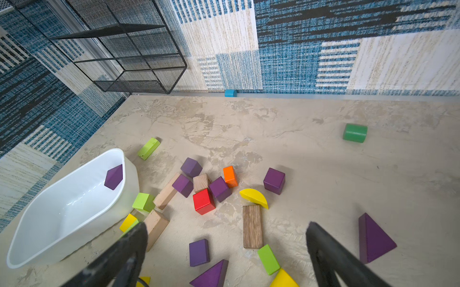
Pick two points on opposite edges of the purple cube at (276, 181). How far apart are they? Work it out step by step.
Physical span ≈ 3.3 cm
Endpoints: (265, 177), (283, 184)
Span in the image = √((283 - 265)² + (184 - 177)²) = 19 px
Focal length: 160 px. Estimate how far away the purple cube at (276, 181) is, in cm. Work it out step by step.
Depth = focal length × physical span / span in the image = 160 × 3.3 / 19 = 27.8 cm
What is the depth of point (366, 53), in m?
0.336
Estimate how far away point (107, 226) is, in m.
0.339
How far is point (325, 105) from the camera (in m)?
0.381
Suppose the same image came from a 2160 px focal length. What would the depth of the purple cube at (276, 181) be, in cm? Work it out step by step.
Depth = focal length × physical span / span in the image = 2160 × 3.3 / 19 = 375.2 cm
